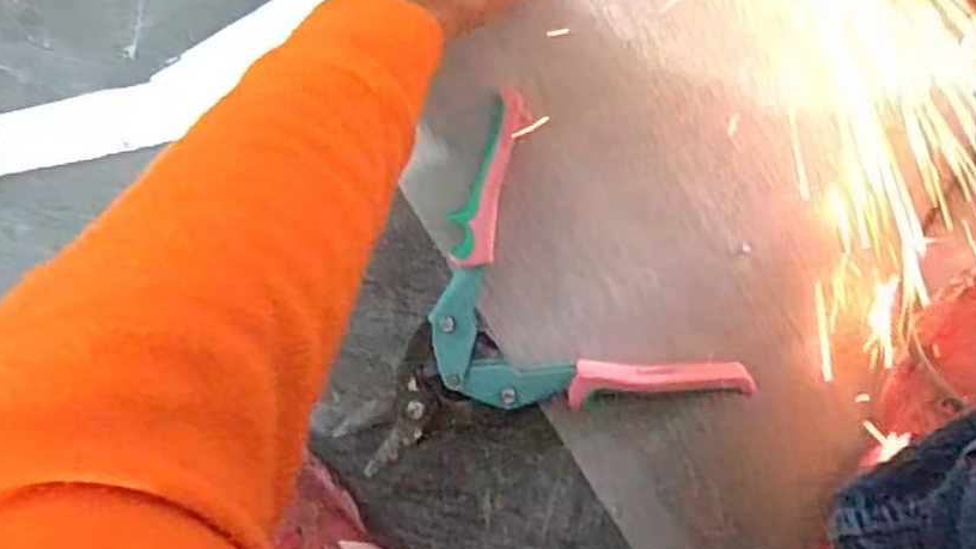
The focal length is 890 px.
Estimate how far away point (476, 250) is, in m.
0.50
